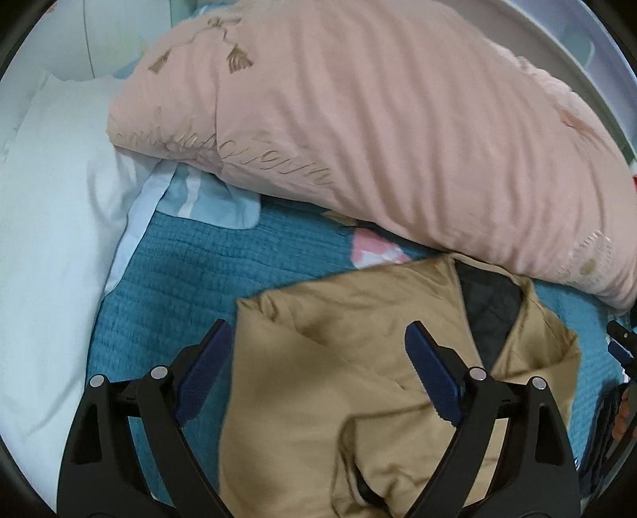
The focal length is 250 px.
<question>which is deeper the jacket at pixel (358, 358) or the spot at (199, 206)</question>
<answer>The spot at (199, 206), by depth.</answer>
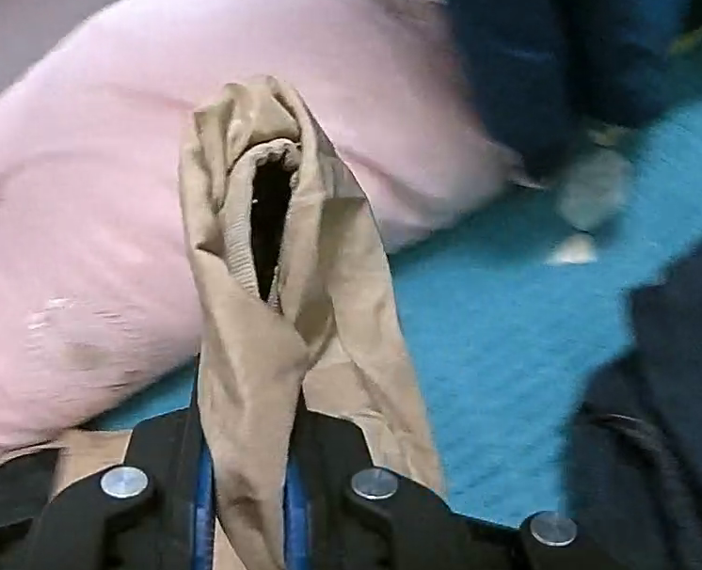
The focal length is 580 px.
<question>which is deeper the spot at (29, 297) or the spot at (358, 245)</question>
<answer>The spot at (29, 297), by depth.</answer>
